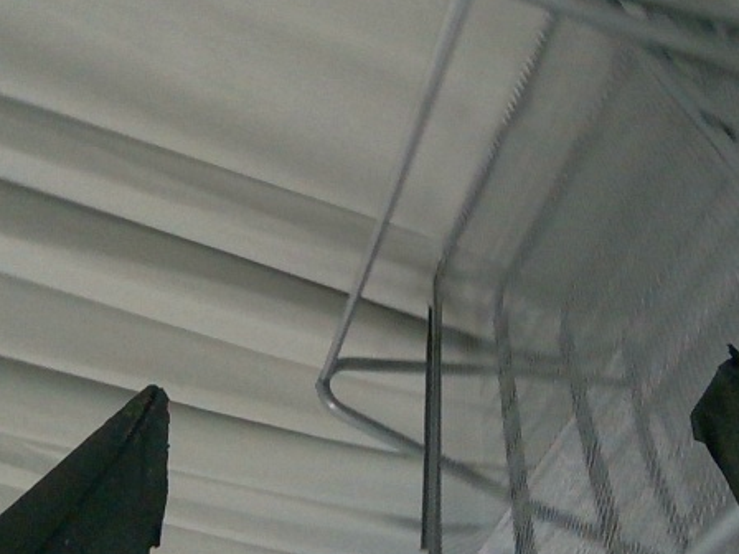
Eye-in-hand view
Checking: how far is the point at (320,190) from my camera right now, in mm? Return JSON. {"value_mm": 507}
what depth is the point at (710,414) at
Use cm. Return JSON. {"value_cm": 10.2}
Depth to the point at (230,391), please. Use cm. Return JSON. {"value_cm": 62.5}
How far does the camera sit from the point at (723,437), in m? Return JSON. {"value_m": 0.098}
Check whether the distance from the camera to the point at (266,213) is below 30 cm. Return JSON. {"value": false}
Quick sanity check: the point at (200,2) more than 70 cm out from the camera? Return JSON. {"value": false}
